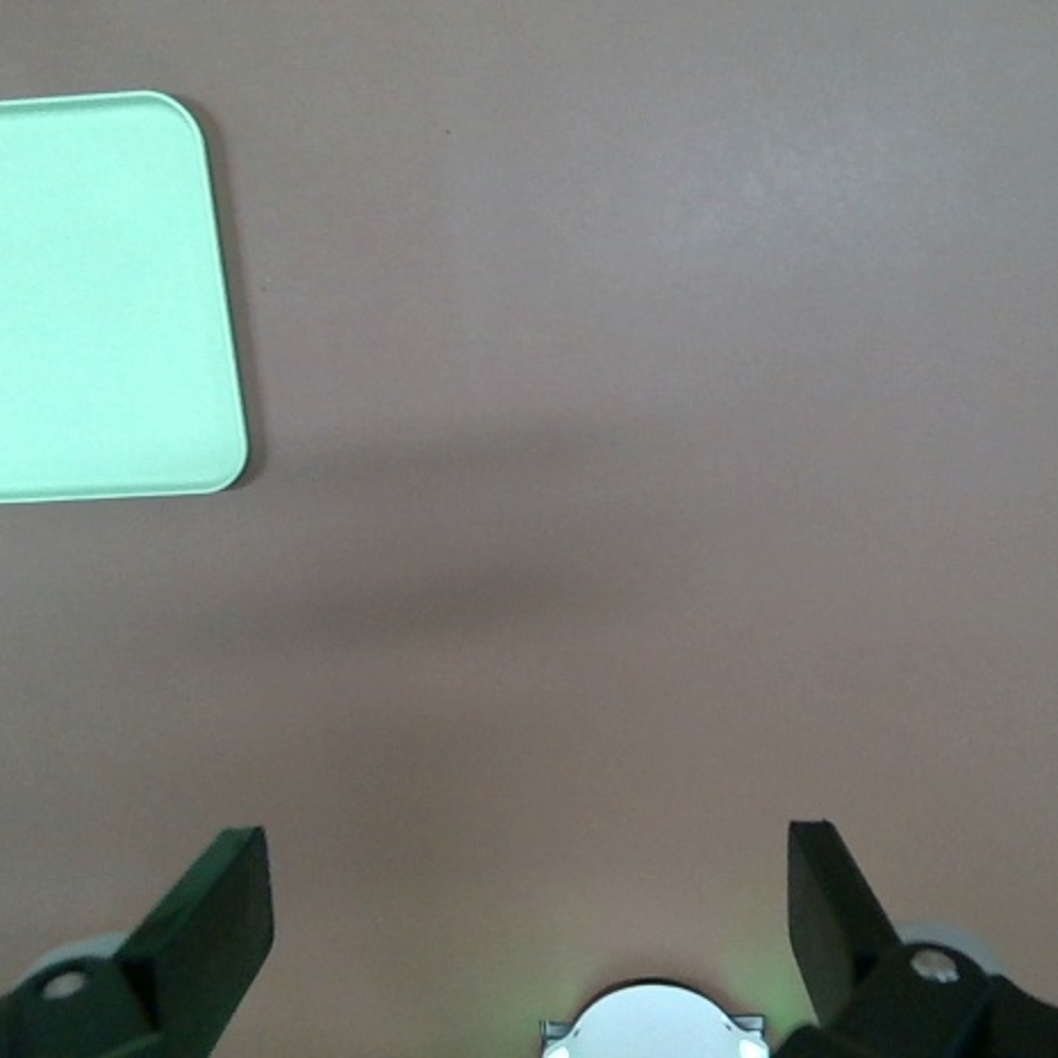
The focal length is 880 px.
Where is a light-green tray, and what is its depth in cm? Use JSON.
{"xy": [44, 340], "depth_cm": 60.9}
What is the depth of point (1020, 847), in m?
0.67
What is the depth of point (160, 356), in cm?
61.0
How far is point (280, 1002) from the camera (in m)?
0.73
